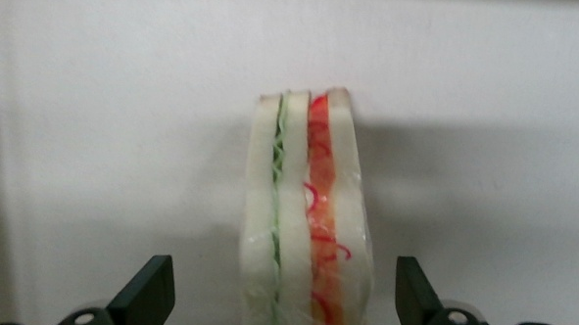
Q: How much do the fingers need to go left or right to get in line with the cream tray at column 118, row 96?
A: 9.2 cm left.
Q: Give the two-axis move, ignoring depth, that centers the gripper on the sandwich at column 309, row 233.
A: 0.9 cm right, 1.8 cm up.
Q: In the wrist camera image, does the gripper need to move up or down to point straight at the cream tray at column 118, row 96?
A: Up.
Q: would 12 cm of forward travel leave the gripper short of the cream tray at column 118, row 96
A: No.
